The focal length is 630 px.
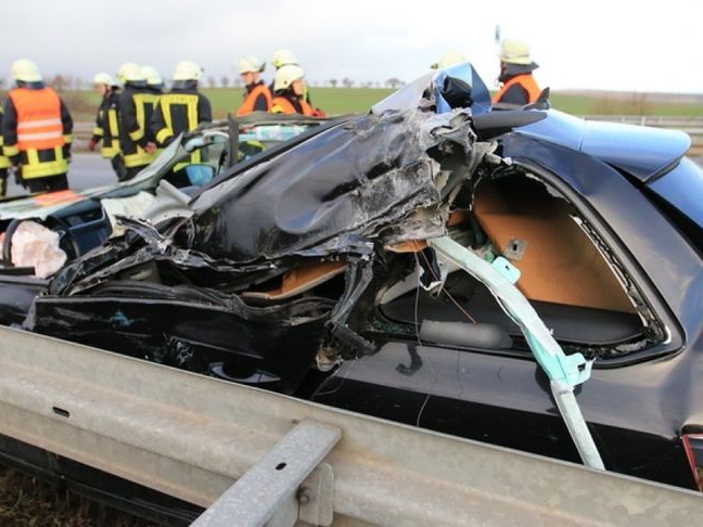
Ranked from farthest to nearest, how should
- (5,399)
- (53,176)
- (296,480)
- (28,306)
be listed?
(53,176) > (28,306) > (5,399) > (296,480)

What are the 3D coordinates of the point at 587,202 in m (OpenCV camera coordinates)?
(0.68, -0.18, 1.83)

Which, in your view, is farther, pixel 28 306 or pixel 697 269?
pixel 28 306

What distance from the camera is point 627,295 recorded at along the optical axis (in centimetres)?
190

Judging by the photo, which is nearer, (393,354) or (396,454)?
(396,454)

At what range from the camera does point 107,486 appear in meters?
2.29

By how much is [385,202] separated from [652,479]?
101 cm

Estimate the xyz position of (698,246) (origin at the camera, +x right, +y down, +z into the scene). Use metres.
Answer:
(1.05, -0.05, 1.93)

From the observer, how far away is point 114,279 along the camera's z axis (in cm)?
234

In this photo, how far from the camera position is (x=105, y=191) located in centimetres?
434

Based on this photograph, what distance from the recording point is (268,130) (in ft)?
14.0

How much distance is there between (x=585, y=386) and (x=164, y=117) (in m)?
6.99

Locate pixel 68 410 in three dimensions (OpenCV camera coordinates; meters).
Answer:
(-0.73, 0.38, 1.64)

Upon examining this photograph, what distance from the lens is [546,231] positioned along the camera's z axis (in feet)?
7.34

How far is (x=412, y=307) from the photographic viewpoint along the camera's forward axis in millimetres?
2067

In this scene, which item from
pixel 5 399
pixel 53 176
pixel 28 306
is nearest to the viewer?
pixel 5 399

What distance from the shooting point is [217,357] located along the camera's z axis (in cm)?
208

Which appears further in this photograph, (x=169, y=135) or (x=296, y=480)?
(x=169, y=135)

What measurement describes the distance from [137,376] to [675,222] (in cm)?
162

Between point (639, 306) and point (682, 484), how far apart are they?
0.47m

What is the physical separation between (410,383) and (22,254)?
260 cm

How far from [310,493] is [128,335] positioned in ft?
3.86

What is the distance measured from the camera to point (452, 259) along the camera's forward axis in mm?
1727
